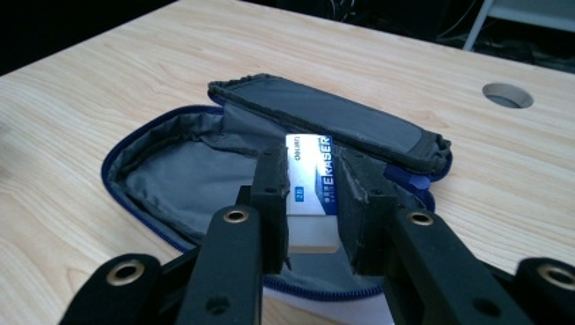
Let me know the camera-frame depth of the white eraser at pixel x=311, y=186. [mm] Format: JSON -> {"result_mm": 100}
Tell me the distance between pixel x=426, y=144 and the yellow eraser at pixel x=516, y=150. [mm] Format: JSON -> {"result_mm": null}
